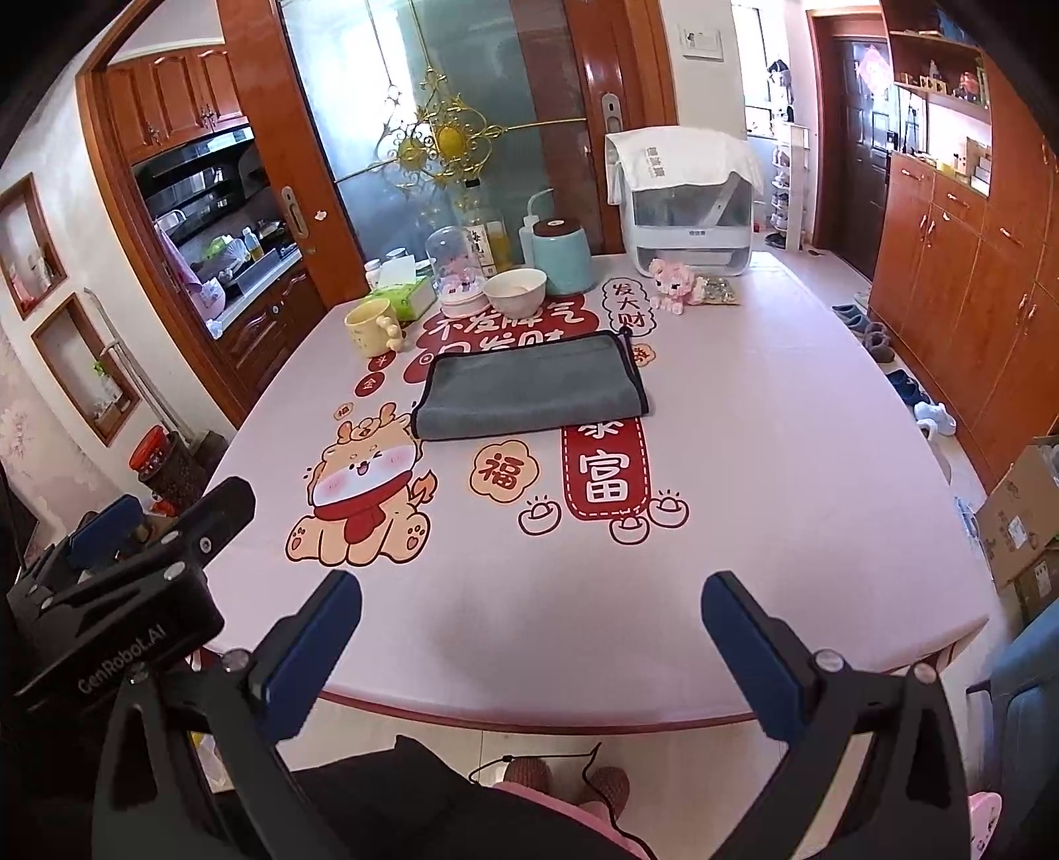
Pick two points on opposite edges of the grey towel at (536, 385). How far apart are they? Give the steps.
True size ≈ 29.7 cm
Edges: (421, 401), (638, 371)
Apparent size = √((638 - 421)² + (401 - 371)²) = 219 px
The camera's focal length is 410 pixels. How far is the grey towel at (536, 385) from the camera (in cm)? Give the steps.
Depth = focal length × true size / apparent size = 410 × 29.7 / 219 = 55.6 cm
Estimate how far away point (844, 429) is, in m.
0.402
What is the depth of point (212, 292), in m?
1.200
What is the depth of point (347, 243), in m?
0.840
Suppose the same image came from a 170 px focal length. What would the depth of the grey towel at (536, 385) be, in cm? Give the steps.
Depth = focal length × true size / apparent size = 170 × 29.7 / 219 = 23.1 cm
